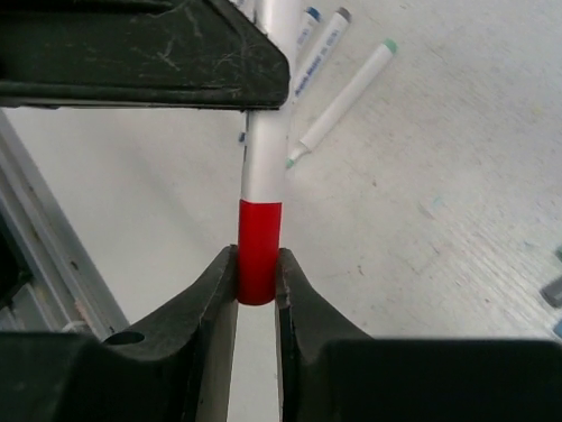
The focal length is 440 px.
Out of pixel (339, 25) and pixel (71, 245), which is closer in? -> Pixel (339, 25)
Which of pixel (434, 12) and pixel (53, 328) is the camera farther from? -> Pixel (53, 328)
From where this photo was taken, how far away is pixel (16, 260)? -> 376 millimeters
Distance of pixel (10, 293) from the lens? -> 374 millimeters
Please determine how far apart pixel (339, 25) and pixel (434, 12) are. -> 65 millimeters
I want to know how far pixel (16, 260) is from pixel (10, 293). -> 28 millimeters
